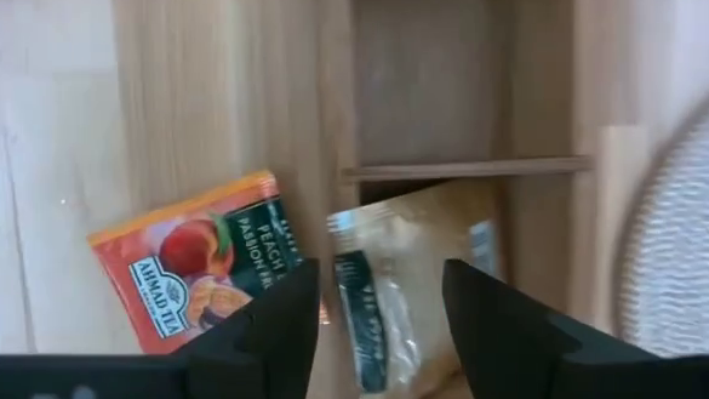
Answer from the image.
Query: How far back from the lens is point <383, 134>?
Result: 6.1 inches from the camera.
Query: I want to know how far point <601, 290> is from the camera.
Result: It's 6.7 inches away.
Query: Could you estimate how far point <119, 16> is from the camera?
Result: 5.6 inches from the camera.
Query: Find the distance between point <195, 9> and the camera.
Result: 5.6 inches or so.
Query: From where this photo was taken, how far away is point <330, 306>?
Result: Somewhere near 6.3 inches.
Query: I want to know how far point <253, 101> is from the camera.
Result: That's 5.9 inches.
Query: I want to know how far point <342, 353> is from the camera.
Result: Maybe 6.4 inches.
